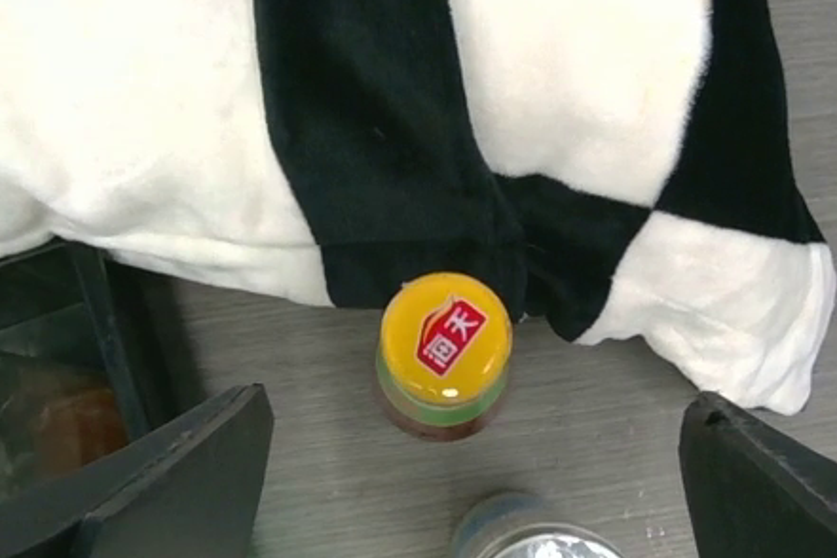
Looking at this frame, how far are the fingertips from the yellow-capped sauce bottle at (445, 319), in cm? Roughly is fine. about 6 cm
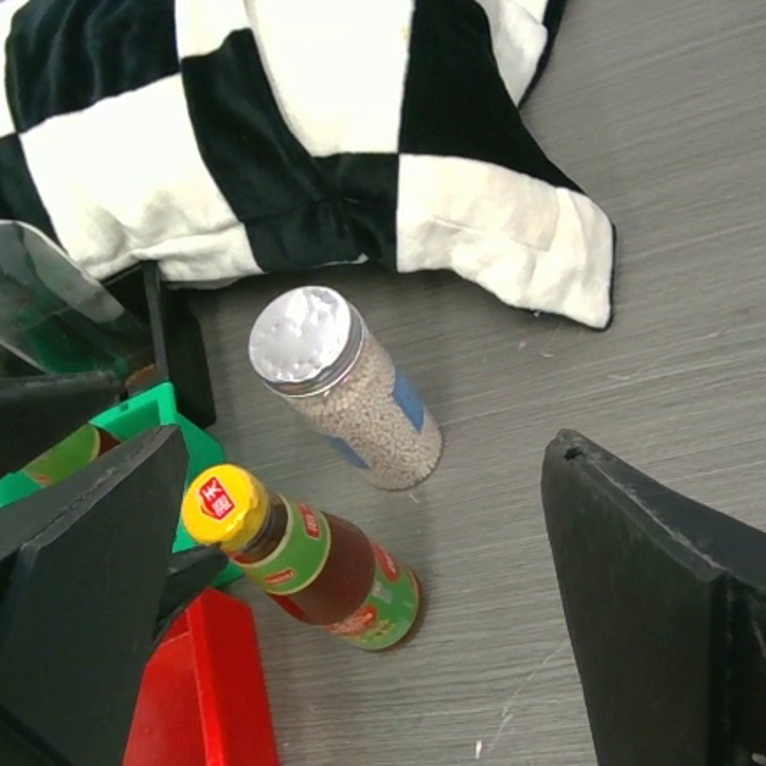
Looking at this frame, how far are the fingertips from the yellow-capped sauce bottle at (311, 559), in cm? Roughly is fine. about 19 cm
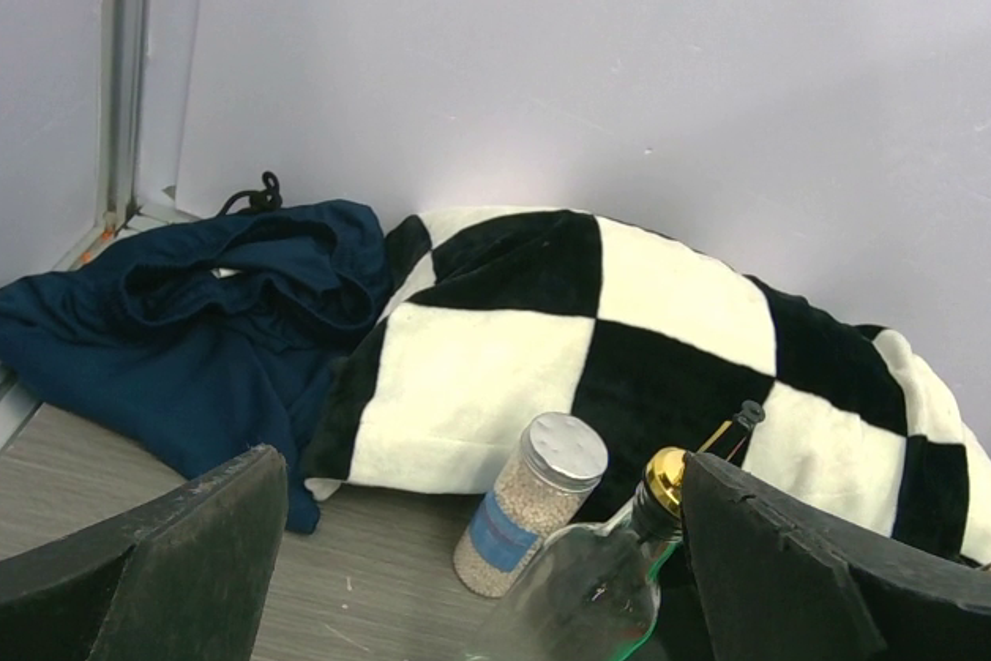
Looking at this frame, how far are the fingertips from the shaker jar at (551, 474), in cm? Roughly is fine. about 28 cm
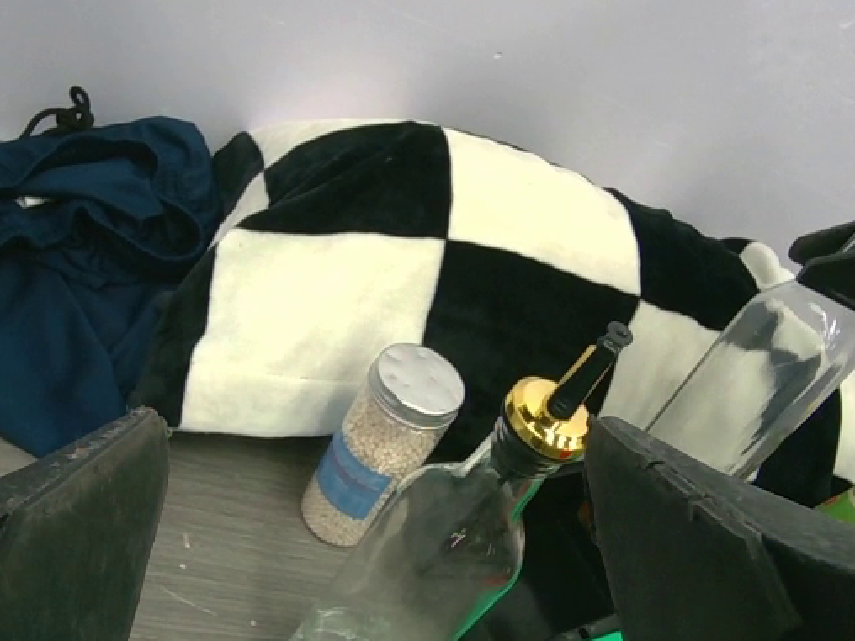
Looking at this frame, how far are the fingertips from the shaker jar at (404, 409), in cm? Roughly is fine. about 27 cm
